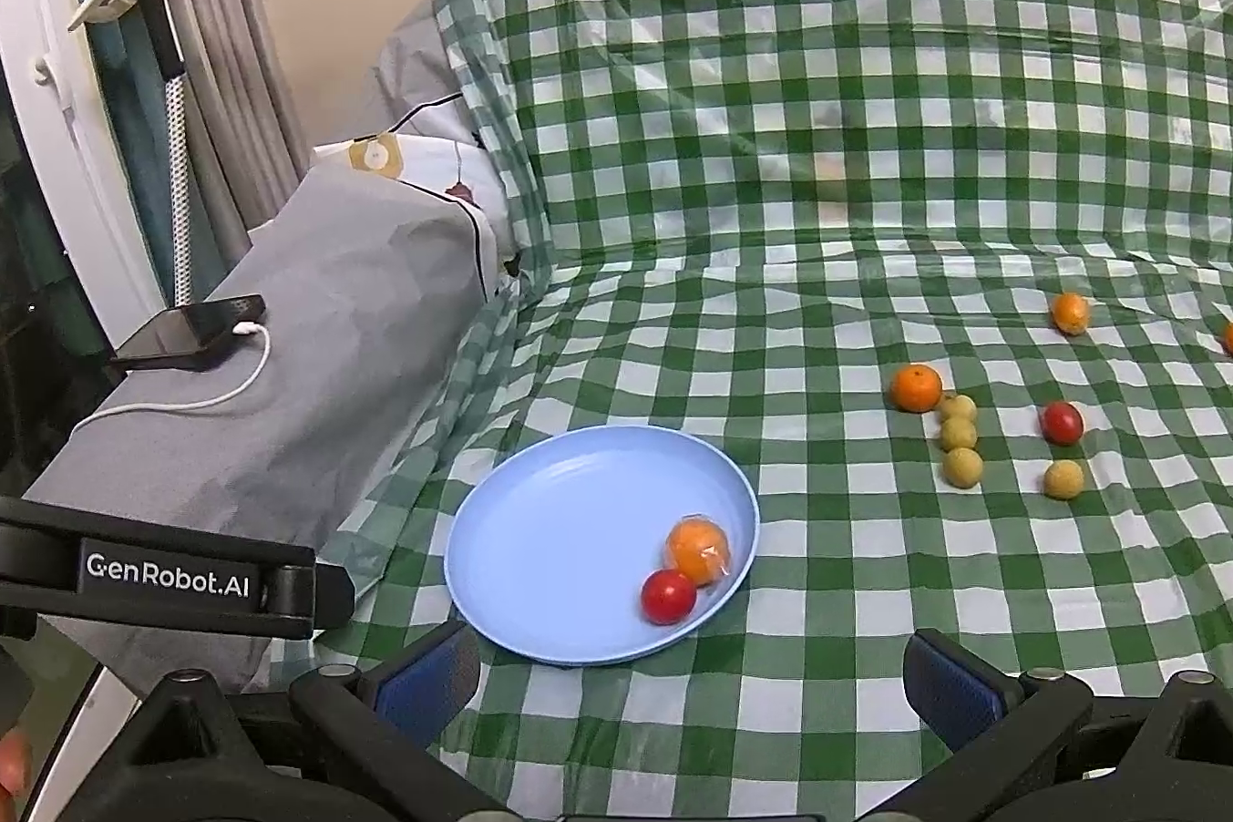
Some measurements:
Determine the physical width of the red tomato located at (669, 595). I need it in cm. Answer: 3.1 cm
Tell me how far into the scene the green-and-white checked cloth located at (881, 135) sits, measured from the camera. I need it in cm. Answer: Close to 65.4 cm.
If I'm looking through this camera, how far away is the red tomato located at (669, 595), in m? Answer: 0.376 m from the camera.
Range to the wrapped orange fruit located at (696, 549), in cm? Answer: Maybe 38.8 cm.
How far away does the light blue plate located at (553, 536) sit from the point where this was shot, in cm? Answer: About 44.4 cm from the camera.
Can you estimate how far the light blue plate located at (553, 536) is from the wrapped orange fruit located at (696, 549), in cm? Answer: Straight line: 10.9 cm.
